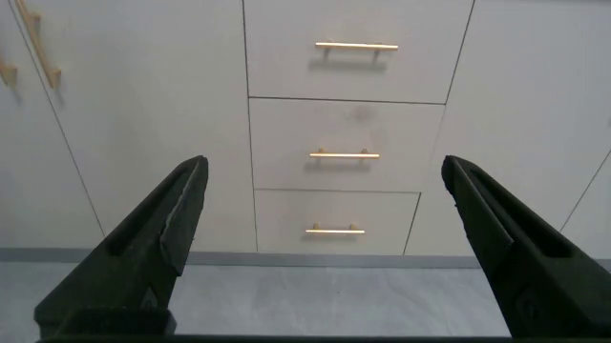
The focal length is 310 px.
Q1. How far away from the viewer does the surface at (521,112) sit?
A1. 65.0 centimeters

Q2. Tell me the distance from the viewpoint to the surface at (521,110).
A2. 64.9 centimeters

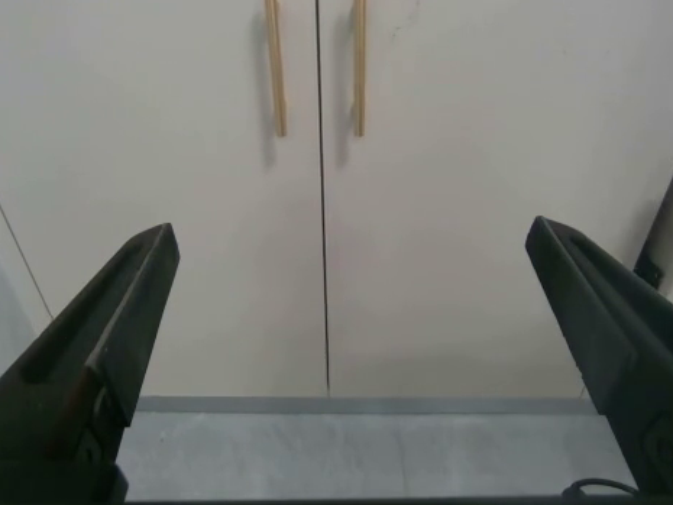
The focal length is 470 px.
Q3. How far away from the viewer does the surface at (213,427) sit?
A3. 79.6 centimeters

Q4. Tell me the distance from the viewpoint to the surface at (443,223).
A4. 55.7 centimeters

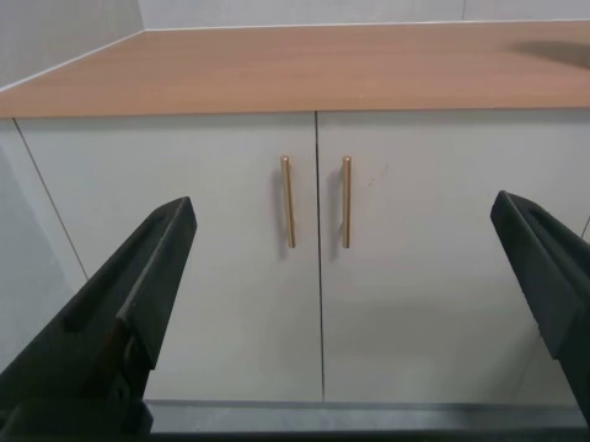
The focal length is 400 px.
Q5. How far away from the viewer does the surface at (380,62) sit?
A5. 60.7 centimeters

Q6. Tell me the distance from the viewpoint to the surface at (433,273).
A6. 61.6 centimeters

